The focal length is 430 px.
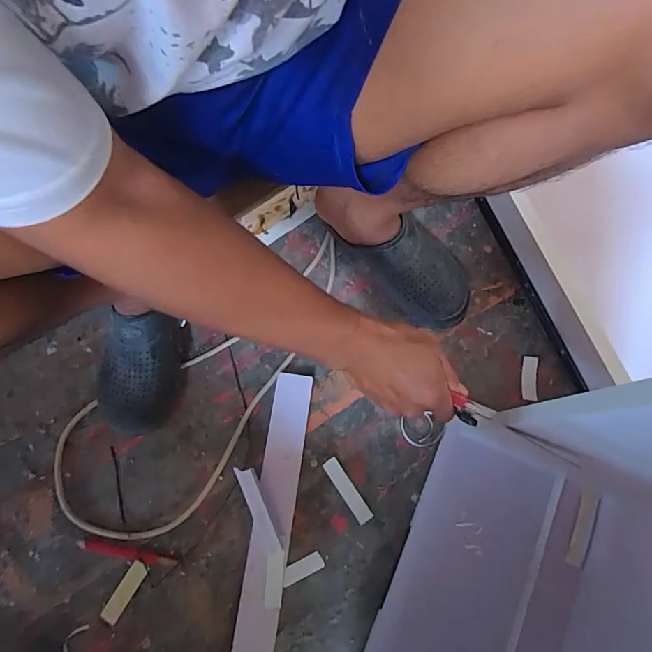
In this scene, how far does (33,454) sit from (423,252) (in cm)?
58.7

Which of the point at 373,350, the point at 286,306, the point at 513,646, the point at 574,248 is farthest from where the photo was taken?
the point at 574,248

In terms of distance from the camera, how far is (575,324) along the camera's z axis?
52.6 cm

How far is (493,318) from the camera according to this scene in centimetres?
62.3

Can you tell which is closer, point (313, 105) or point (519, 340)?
point (313, 105)

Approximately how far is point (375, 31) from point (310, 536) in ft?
1.742

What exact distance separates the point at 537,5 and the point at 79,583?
70.5cm

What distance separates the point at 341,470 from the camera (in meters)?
0.554

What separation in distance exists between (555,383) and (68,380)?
2.208ft

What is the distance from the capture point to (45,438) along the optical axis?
1.865 feet

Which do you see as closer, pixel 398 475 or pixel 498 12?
pixel 498 12

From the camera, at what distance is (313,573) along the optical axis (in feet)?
1.709

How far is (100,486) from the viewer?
1.806ft

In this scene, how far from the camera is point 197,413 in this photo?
57.1 centimetres

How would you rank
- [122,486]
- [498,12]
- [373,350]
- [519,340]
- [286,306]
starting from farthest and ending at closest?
1. [519,340]
2. [122,486]
3. [373,350]
4. [286,306]
5. [498,12]

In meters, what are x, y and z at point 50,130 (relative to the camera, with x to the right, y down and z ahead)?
(-0.133, -0.094, 0.206)

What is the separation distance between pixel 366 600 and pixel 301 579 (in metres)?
0.082

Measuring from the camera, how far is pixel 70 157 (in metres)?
0.218

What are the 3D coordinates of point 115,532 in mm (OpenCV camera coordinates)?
(-256, 252, 520)

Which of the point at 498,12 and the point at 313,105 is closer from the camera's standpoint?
the point at 498,12

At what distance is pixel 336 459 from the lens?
1.827 feet

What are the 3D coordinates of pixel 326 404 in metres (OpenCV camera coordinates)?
(0.000, 0.107, 0.580)

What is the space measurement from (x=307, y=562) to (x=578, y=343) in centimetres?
43.3
